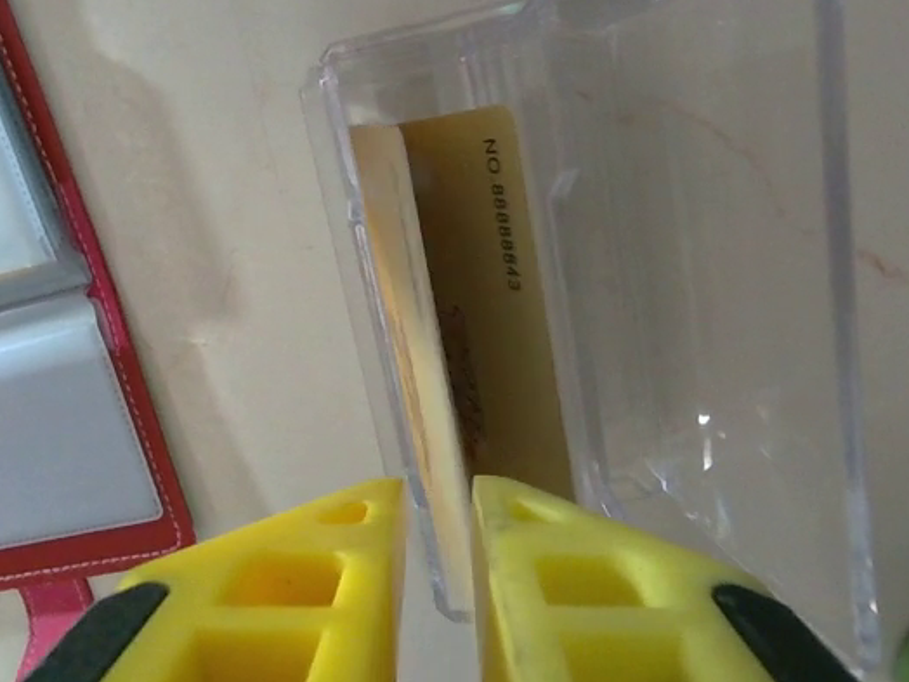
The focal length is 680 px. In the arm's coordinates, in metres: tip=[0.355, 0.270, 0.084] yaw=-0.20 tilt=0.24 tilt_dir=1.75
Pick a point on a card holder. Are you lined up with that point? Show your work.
Card holder: at (0, 373)
Spot straight below the gripper: (464, 343)
Error right in the image ≈ -0.117 m
Error up in the image ≈ -0.011 m
Image right, in the arm's axes = (cos(yaw), sin(yaw)) = (cos(-0.20), sin(-0.20)) = (0.980, -0.199)
Image up, in the arm's axes = (-sin(yaw), cos(yaw)) = (0.199, 0.980)
Move = error right × image right + error up × image up = -0.117 × (0.980, -0.199) + (-0.011) × (0.199, 0.980) = (-0.117, 0.013) m
Target = tip + move = (0.355, 0.270) + (-0.117, 0.013) = (0.238, 0.283) m
Length of the move = √((-0.117)² + 0.013²) = 0.118 m
Lined up (within 0.02 m)? 0.118 ≥ 0.02, so no
